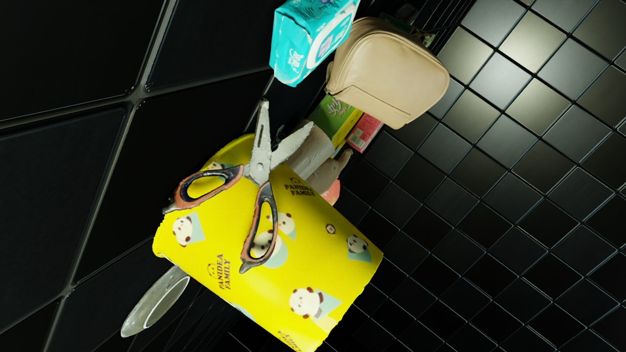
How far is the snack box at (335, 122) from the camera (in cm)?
97.0
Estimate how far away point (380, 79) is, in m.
0.706
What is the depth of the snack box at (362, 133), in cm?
102.2
